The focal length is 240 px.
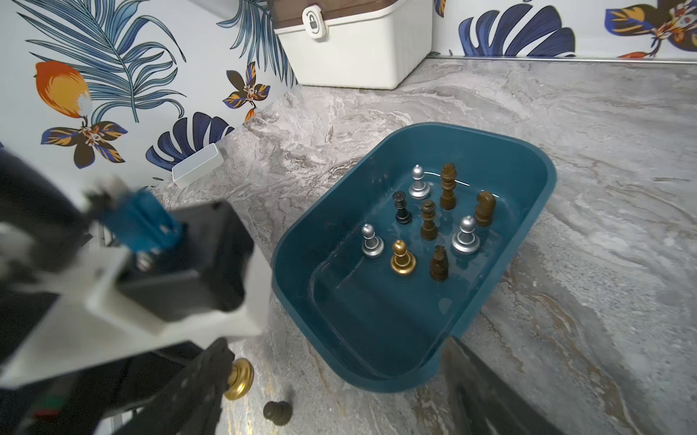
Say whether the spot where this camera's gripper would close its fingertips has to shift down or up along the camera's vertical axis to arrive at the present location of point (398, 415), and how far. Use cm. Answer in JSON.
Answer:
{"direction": "down", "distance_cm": 9.1}

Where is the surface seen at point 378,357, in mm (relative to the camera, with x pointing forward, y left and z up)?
(207, -35, -115)

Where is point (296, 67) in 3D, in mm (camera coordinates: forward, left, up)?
(605, 102, 335)

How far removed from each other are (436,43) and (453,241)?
51.6 cm

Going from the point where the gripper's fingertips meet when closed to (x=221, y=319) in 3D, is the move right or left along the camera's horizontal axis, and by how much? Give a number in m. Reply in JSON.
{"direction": "left", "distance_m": 0.041}

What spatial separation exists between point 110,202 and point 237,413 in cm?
22.5

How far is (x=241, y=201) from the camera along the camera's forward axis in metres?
0.410

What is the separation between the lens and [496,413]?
0.067m

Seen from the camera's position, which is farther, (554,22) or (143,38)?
(143,38)

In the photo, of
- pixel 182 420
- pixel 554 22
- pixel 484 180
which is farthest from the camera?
pixel 554 22

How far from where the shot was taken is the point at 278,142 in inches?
19.61

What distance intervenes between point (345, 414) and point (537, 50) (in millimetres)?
608

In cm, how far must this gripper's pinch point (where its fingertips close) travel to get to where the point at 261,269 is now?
4.4

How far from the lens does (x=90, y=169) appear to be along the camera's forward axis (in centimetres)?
50.1

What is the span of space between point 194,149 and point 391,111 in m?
0.504

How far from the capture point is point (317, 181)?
1.267 feet

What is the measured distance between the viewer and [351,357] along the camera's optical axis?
0.208 metres

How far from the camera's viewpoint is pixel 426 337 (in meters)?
0.207

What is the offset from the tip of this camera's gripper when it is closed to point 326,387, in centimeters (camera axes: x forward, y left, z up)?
(11.2, 1.0, -8.8)

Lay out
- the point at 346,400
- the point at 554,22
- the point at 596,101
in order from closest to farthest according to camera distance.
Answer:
the point at 346,400 → the point at 596,101 → the point at 554,22

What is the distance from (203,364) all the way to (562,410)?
8.68 inches

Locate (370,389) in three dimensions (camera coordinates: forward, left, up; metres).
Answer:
(0.142, -0.019, -0.097)

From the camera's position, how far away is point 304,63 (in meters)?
0.581

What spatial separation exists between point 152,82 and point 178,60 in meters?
0.074

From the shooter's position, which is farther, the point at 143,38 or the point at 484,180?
the point at 143,38

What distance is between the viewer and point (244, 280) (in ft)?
0.290
